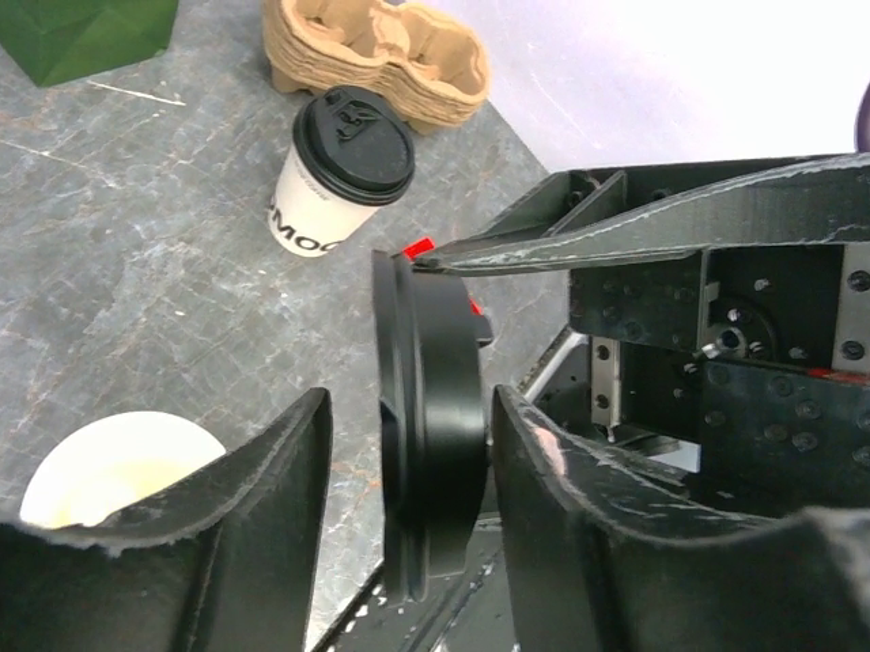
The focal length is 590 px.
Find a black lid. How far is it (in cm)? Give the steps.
Pixel: (350, 132)
Opposite edges: (315, 99), (399, 196)
Size in pixels = sqrt((399 - 315)^2 + (196 - 99)^2) = 128 px
True size: about 8.4 cm
Depth = focal length * true size / size in pixels = 590 * 8.4 / 128 = 38.7 cm
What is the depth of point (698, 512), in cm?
7.4
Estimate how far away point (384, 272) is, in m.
0.139
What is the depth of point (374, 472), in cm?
43.9
